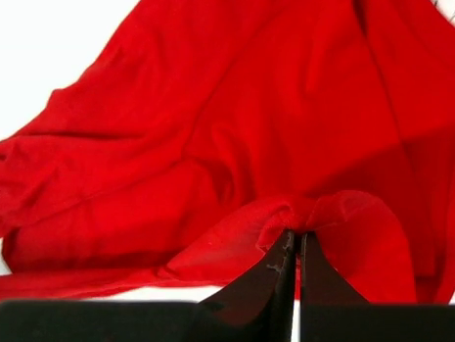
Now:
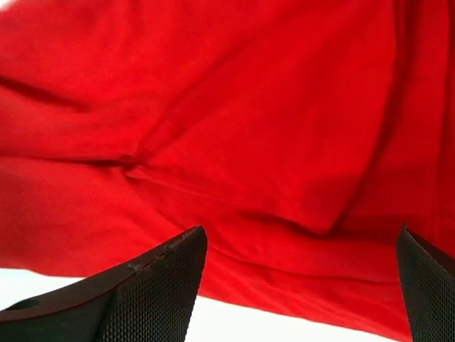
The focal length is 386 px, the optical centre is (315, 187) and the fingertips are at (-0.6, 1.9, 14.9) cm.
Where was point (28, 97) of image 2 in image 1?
[99, 141]
